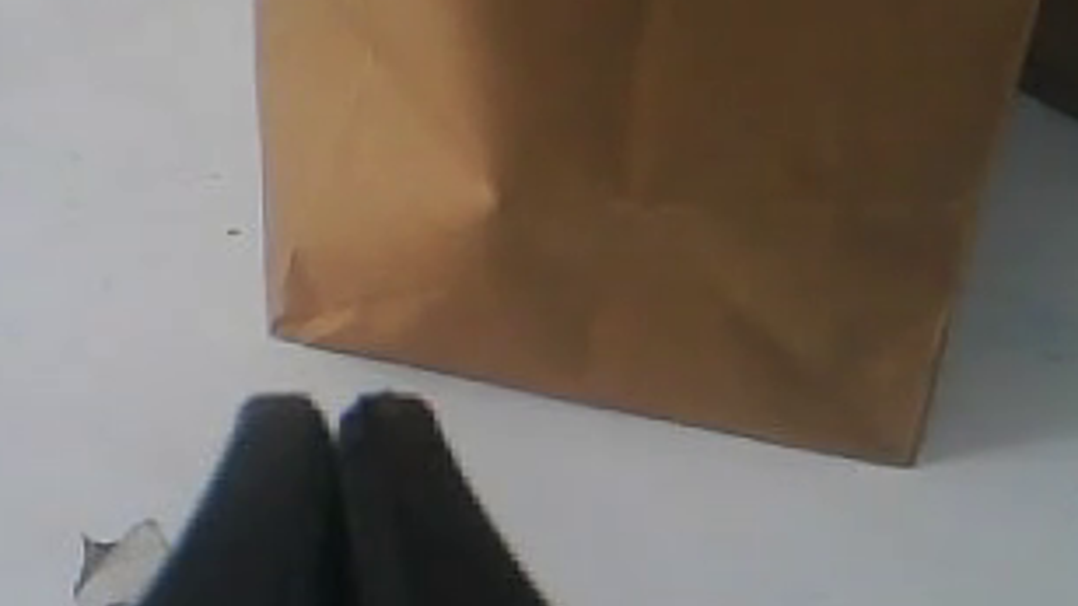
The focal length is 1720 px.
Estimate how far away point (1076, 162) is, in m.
0.47
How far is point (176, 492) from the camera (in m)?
0.34
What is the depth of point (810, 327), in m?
0.34
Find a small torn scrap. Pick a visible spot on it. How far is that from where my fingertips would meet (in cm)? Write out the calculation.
Where the fingertips would meet: pixel (329, 521), depth ≈ 12.0 cm
Small torn scrap: pixel (120, 569), depth ≈ 31.9 cm
Forward = object depth - fingertip depth = 31.9 - 12.0 = 19.9 cm
Right of the fingertips ≈ -3.6 cm
Down from the fingertips ≈ 6.2 cm
Total distance = sqrt(forward^2 + right^2 + down^2) = sqrt(19.9^2 + (-3.6)^2 + 6.2^2) = 21.2 cm
